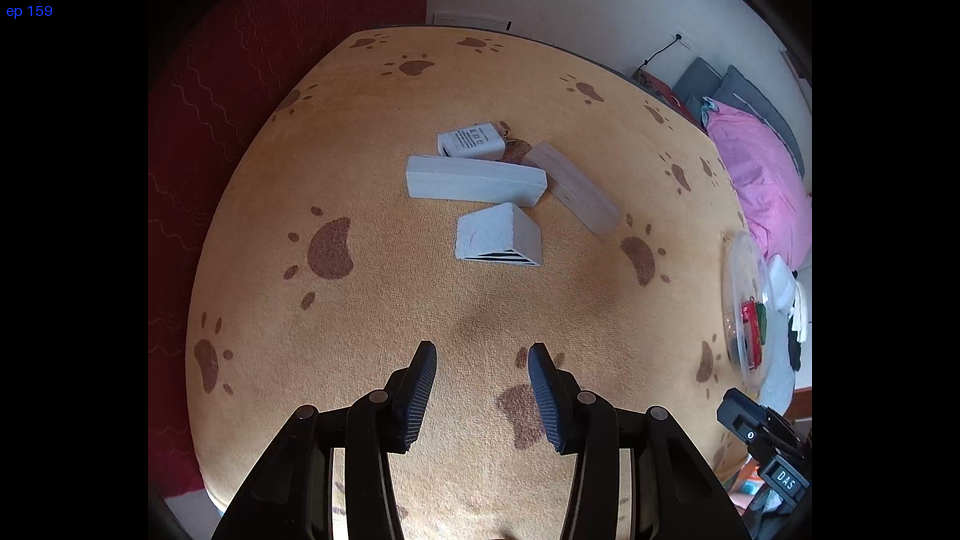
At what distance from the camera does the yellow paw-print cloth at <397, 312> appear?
Approx. 15cm
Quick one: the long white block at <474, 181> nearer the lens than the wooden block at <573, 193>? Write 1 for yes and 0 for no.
1
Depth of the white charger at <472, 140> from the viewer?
Approx. 16cm
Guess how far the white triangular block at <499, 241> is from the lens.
Approx. 15cm
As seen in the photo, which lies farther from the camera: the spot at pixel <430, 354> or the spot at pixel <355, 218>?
The spot at pixel <355, 218>
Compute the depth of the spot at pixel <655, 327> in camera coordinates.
Approx. 18cm
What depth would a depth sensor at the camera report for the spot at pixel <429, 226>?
Approx. 17cm
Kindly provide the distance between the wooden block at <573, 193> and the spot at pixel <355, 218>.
Approx. 16cm
